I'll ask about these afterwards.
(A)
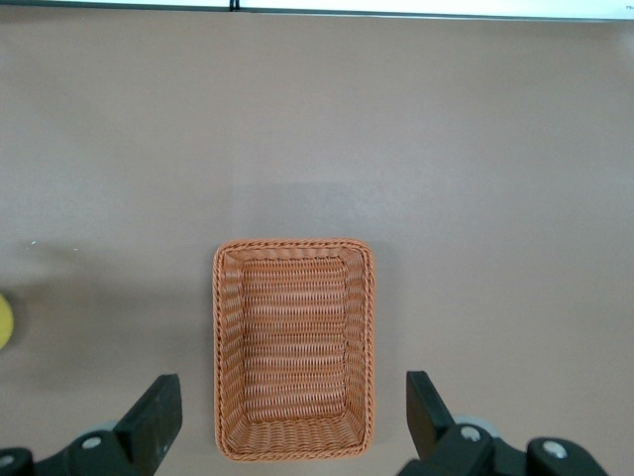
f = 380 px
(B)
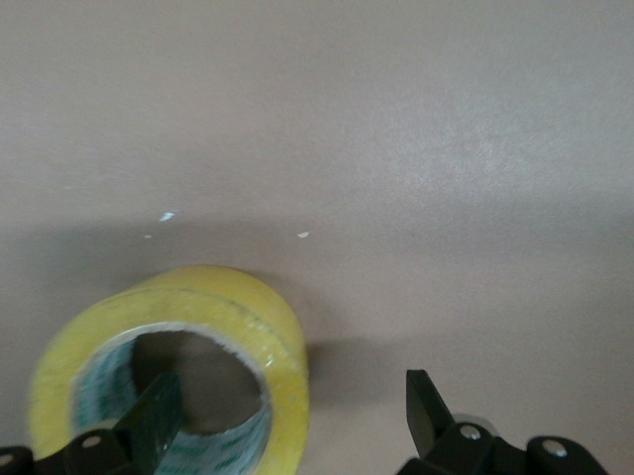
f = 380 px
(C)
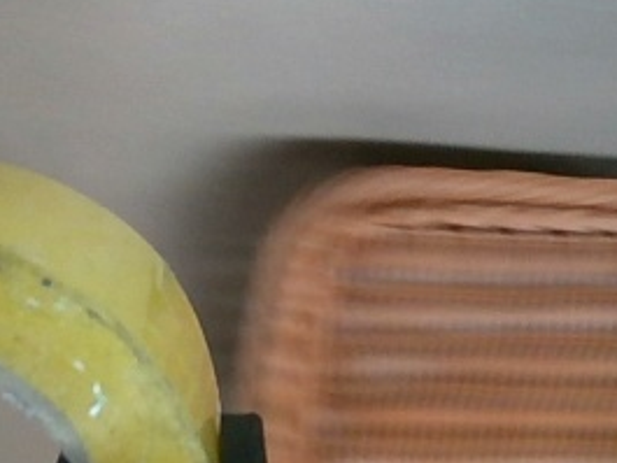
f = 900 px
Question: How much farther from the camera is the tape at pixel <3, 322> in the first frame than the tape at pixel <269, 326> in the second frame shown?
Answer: 44.2 cm

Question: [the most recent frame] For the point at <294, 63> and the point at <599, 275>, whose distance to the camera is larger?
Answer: The point at <599, 275>

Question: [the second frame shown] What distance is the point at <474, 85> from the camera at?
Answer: About 18.2 cm

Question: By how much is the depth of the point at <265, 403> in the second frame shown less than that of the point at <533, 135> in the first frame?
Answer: 50.4 cm

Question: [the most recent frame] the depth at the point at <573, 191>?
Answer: About 29.6 cm

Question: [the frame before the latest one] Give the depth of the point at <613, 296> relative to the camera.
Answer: About 19.4 cm

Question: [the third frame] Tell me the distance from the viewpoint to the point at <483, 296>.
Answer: About 34.3 cm

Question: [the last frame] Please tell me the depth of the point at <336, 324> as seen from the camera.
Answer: About 33.2 cm

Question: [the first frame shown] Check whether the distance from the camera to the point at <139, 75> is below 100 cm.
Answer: Yep

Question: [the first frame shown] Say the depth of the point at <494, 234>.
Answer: About 65.5 cm

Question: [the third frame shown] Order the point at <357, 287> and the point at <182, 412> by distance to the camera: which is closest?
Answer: The point at <182, 412>

